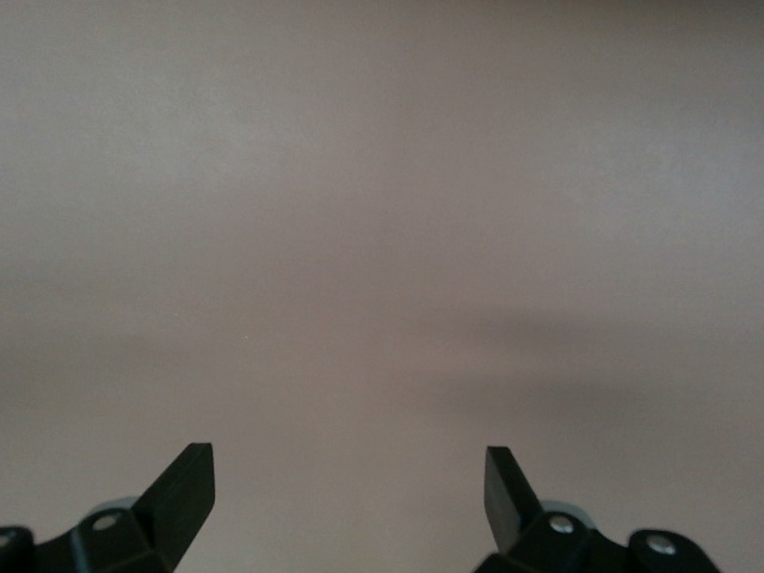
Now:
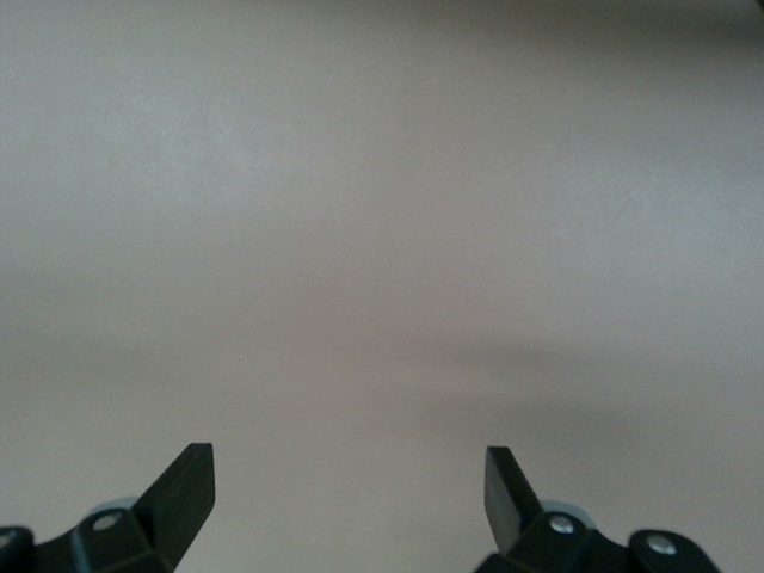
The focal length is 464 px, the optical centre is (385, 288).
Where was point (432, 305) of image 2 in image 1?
[440, 275]
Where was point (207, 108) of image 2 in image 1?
[196, 79]
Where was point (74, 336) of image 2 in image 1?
[76, 322]
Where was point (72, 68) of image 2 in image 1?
[53, 43]
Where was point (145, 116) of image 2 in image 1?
[132, 91]
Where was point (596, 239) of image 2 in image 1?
[610, 199]
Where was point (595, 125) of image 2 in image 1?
[607, 77]
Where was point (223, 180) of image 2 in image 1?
[217, 155]
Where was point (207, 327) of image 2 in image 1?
[209, 308]
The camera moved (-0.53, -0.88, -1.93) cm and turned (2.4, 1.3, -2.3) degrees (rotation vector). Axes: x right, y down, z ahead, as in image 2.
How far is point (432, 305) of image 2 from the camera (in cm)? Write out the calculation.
Match in image 1: (440, 275)
Lens distortion: small
With the camera's turn undone = (440, 275) rotated by (-2.4, -1.3, 2.3) degrees = (429, 296)
Disparity in y = 296 - 305 = -9 px, too small to triangulate
Depth ≈ 53.7 cm
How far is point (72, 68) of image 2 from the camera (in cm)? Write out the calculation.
Match in image 1: (53, 43)
Lens distortion: small
With the camera's turn undone = (53, 43) rotated by (-2.4, -1.3, 2.3) degrees = (54, 50)
Disparity in x = 54 - 72 = -18 px
Pixels from centre = 54 - 385 = -331 px
Depth = (focal length · move right - pixels from centre · move ahead) / disparity = (464 · (-0.53) - (-331) · (-1.93)) / (-18) = (-245.92 - 638.83) / (-18) = -884.75 / (-18) = 49.2 cm
